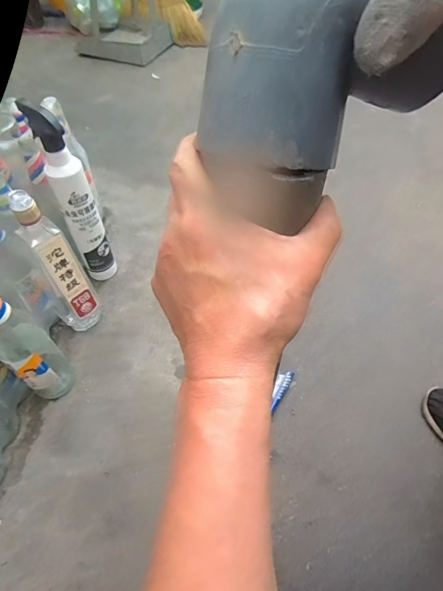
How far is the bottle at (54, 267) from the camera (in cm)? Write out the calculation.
Endpoints: (17, 190), (90, 328)
Actual size ≈ 25.0 cm
Size in pixels = √((90 - 17)² + (328 - 190)²) = 156 px
Focal length ≈ 370 px
Depth = focal length · actual size / size in pixels = 370 · 25.0 / 156 = 59.3 cm
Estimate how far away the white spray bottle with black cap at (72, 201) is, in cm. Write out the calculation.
Endpoints: (35, 106), (109, 279)
Actual size ≈ 32.9 cm
Size in pixels = √((109 - 35)² + (279 - 106)²) = 188 px
Depth = focal length · actual size / size in pixels = 370 · 32.9 / 188 = 64.8 cm
